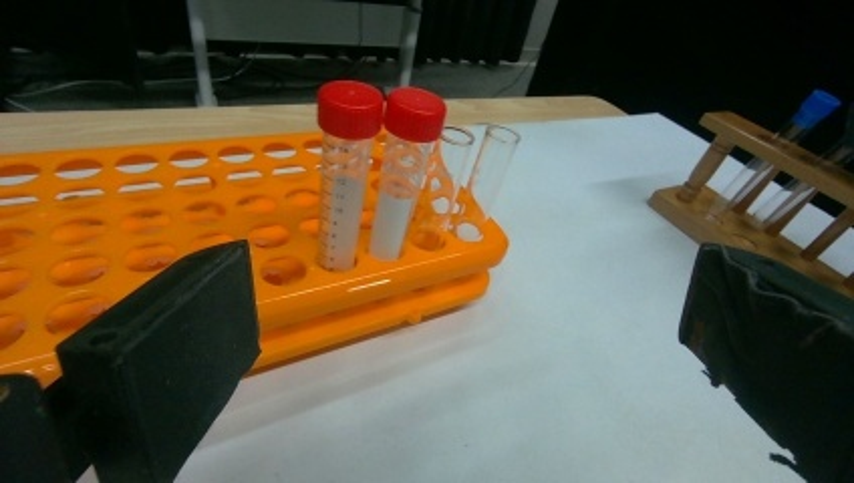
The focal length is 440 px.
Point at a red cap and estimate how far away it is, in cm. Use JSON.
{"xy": [347, 97], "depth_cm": 13.4}
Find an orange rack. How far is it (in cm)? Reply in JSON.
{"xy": [111, 210], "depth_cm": 18.3}
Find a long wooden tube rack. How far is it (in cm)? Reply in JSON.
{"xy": [683, 202], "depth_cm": 35.9}
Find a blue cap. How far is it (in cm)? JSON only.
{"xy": [820, 105], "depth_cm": 27.3}
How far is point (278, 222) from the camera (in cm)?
19.7
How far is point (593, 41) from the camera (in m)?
1.285
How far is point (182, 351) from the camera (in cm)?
6.5
